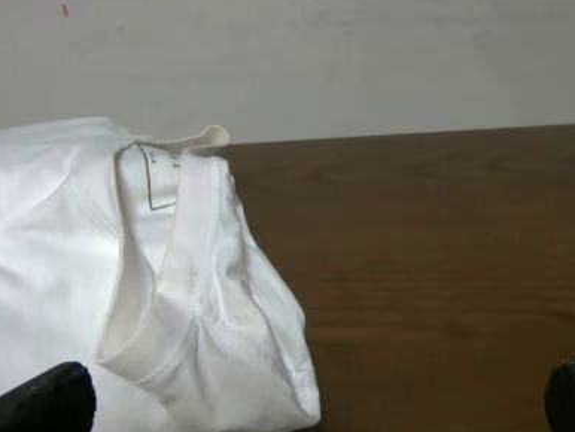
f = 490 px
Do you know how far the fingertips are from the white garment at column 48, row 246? 0.155 m
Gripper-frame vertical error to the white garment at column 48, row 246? down: 0.027 m
